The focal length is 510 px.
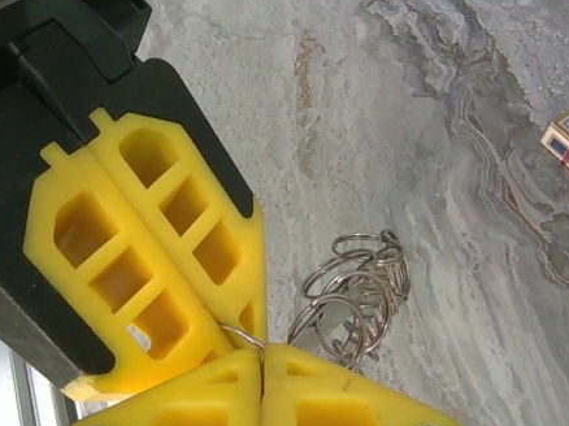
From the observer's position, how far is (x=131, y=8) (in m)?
0.128

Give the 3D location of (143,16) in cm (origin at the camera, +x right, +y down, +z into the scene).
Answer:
(-3.7, -5.2, 12.9)

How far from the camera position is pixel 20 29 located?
84 millimetres

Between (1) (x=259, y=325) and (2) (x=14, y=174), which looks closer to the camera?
(2) (x=14, y=174)

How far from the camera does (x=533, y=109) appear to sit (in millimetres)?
315

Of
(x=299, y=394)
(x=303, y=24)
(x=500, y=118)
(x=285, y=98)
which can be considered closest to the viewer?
(x=299, y=394)

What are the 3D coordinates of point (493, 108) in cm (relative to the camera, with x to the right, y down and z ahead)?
(12.9, -6.5, 31.8)

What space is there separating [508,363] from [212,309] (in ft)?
0.662

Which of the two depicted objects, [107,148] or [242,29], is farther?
[242,29]

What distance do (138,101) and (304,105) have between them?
24.6cm

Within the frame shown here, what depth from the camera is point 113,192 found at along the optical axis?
0.090 metres

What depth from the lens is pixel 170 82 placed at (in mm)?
101

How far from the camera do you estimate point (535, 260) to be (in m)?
0.274

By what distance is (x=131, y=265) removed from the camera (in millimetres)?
93

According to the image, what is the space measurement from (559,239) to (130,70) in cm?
25.6

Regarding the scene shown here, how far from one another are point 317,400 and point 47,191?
5.4 centimetres

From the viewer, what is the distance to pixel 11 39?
8.2 centimetres

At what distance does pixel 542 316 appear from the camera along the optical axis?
10.28 inches

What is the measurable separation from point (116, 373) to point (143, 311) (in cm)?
1.1

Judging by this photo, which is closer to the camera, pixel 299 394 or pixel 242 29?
pixel 299 394

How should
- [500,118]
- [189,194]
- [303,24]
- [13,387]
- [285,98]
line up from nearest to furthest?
[189,194]
[13,387]
[500,118]
[285,98]
[303,24]

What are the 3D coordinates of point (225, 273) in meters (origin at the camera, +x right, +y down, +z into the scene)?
(-0.013, 0.013, 0.107)

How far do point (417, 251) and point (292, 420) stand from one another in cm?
22.4
